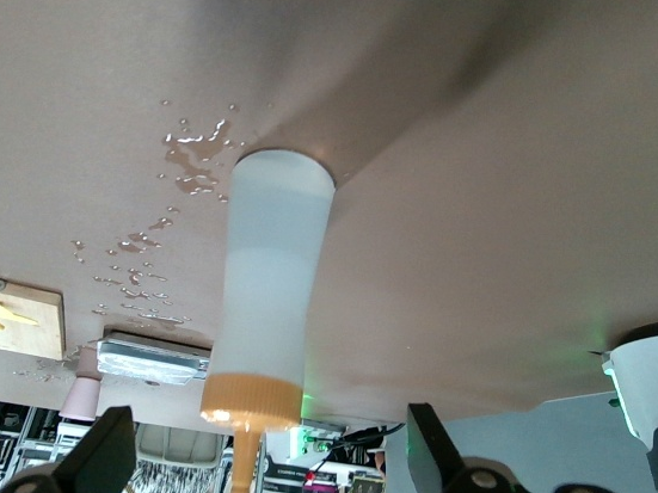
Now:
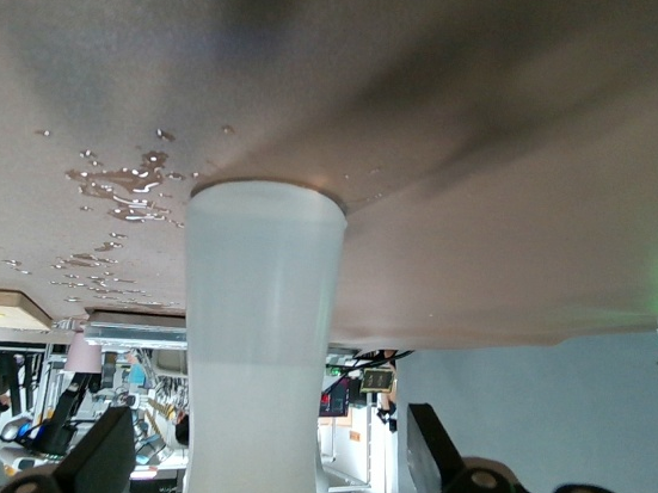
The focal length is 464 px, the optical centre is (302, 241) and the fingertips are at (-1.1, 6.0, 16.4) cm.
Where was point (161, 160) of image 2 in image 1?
[226, 129]
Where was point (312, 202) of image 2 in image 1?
[313, 169]
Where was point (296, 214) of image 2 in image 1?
[302, 179]
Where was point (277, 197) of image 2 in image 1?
[291, 164]
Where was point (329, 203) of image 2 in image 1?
[324, 172]
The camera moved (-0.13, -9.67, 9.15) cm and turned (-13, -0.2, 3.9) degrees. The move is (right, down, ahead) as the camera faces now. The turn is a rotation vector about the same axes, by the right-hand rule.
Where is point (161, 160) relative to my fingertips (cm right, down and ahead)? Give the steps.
Same point in image 1: (226, 129)
Lens distortion: small
Corrected for the turn = (226, 129) rotated by (13, 0.2, -3.9) degrees = (209, 15)
Parallax in y = 15 - 160 = -145 px
Pixels from centre = 15 - 241 = -226 px
Depth = (focal length * move down - pixels from centre * move ahead) / parallax = (464 * (-9.67) - (-226) * 9.15) / (-145) = (-4486.88 - (-2067.9)) / (-145) = -2418.98 / (-145) = 16.7 cm
Right of the camera = (x - centre x) * depth / focal length = (161 - 302) * 16.7 / 464 = -5.1 cm
Down from the camera = (y - centre y) * depth / focal length = (160 - 241) * 16.7 / 464 = -2.9 cm
Offset = (right, down, depth) - fingertips = (-5.1, -2.9, 16.7) - (-1.1, 6.0, 16.4) = (-4.0, -8.9, 0.3) cm
Would closing now pinch that exact spot? no
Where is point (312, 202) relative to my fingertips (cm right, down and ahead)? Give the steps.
Same point in image 1: (313, 169)
Lens distortion: small
Corrected for the turn = (313, 169) rotated by (13, 0.2, -3.9) degrees = (306, 55)
Parallax in y = 55 - 202 = -147 px
Pixels from centre = 55 - 241 = -186 px
Depth = (focal length * move down - pixels from centre * move ahead) / parallax = (464 * (-9.67) - (-186) * 9.15) / (-147) = (-4486.88 - (-1701.9)) / (-147) = -2784.98 / (-147) = 18.9 cm
Right of the camera = (x - centre x) * depth / focal length = (312 - 302) * 18.9 / 464 = 0.4 cm
Down from the camera = (y - centre y) * depth / focal length = (202 - 241) * 18.9 / 464 = -1.6 cm
Offset = (right, down, depth) - fingertips = (0.4, -1.6, 18.9) - (-1.1, 6.0, 16.4) = (1.5, -7.6, 2.5) cm
Would closing now pinch that exact spot? no
